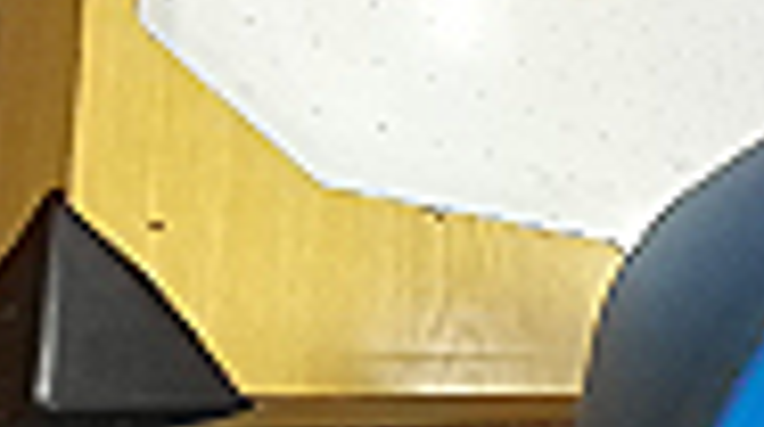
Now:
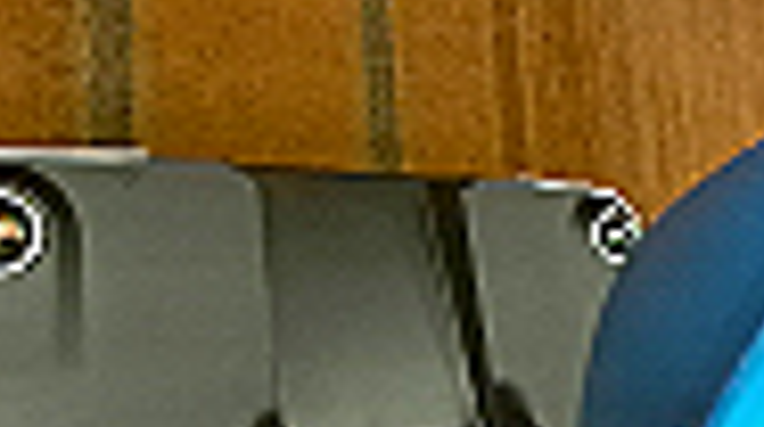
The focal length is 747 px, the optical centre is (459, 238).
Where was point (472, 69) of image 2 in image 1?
hidden
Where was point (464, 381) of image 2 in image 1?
out of view
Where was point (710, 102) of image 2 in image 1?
hidden
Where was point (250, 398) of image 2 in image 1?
out of view
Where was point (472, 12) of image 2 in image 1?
hidden
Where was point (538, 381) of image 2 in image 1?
out of view
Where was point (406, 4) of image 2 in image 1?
hidden
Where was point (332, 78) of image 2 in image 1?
hidden
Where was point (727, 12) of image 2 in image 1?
hidden
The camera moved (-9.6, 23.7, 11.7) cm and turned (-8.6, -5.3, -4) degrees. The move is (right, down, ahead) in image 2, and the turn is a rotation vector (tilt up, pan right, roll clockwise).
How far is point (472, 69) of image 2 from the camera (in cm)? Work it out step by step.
Same point in image 1: hidden, so can't triangulate
Depth ≈ 103.9 cm
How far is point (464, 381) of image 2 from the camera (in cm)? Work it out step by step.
Same point in image 1: out of view, so can't triangulate
Depth ≈ 64.3 cm
